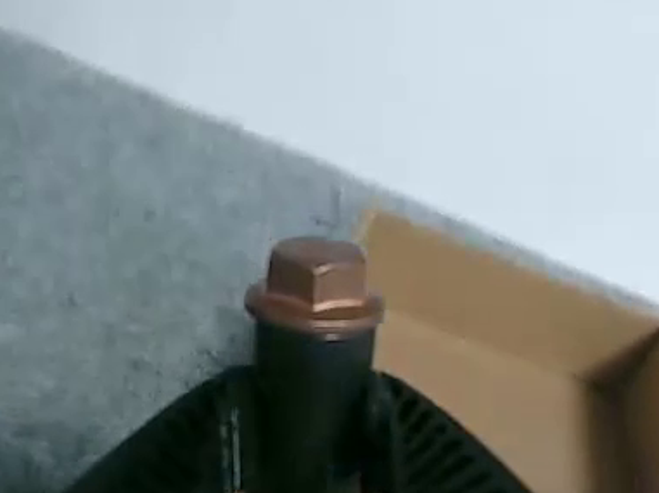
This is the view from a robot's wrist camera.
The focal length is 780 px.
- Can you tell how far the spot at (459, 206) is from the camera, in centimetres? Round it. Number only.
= 53
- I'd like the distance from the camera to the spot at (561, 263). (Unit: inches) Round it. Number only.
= 21
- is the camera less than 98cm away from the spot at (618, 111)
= Yes
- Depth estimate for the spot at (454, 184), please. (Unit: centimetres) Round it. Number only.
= 52
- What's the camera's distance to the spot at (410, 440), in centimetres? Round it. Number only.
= 11
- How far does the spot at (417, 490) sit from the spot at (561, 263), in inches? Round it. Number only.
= 18
